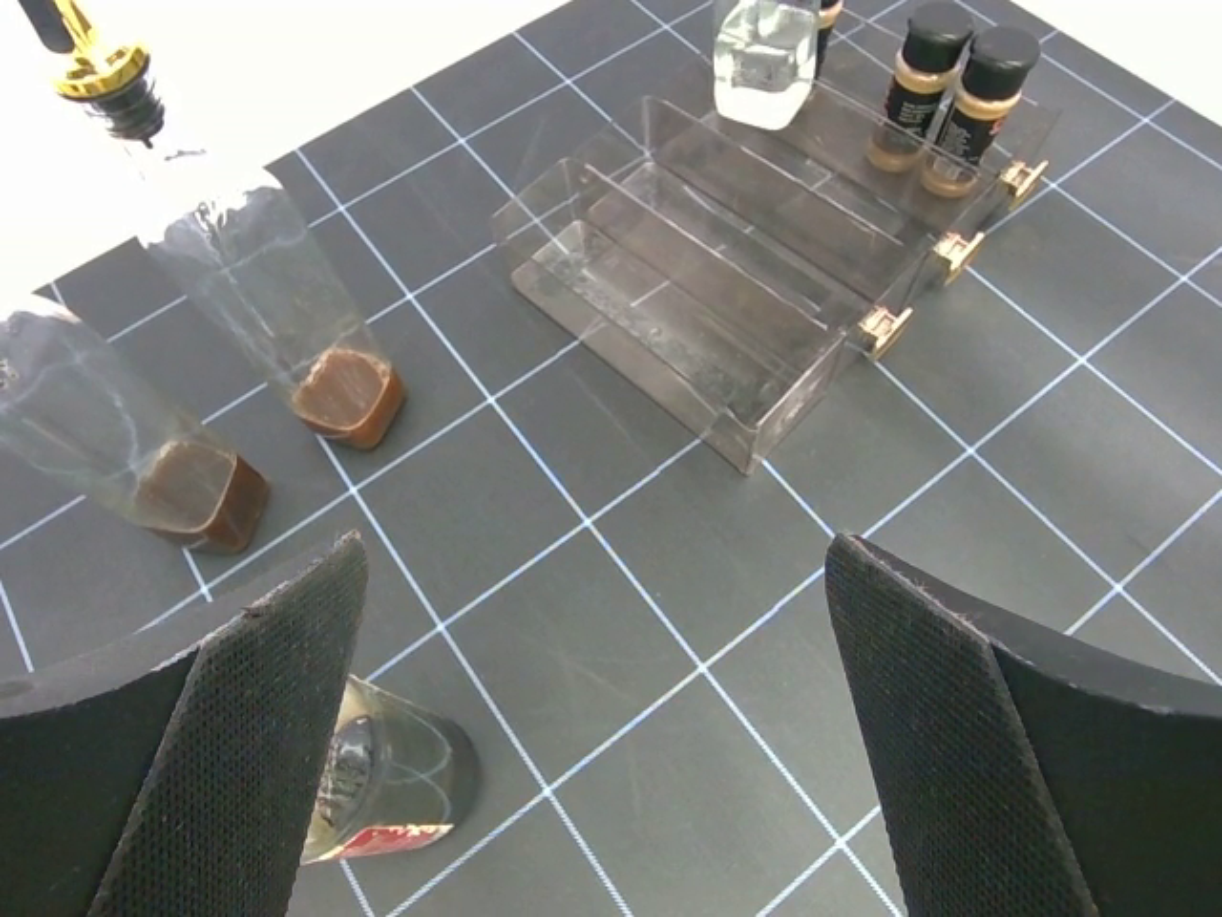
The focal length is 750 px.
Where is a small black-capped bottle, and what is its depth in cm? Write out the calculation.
Pixel: (940, 27)
Edge pixels: (893, 78), (944, 95)
Size in pixels = √((944 − 893)² + (95 − 78)²) = 54 px
Real size ≈ 3.5 cm
Distance = focal length × real size ÷ size in pixels = 750 × 3.5 ÷ 54 = 48.6 cm
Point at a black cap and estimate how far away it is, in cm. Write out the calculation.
Pixel: (1003, 56)
Edge pixels: (971, 53), (1027, 72)
Size in pixels = √((1027 − 971)² + (72 − 53)²) = 59 px
Real size ≈ 3.5 cm
Distance = focal length × real size ÷ size in pixels = 750 × 3.5 ÷ 59 = 44.5 cm
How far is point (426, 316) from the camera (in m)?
0.524
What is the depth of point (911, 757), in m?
0.111
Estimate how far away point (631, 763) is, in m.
0.393
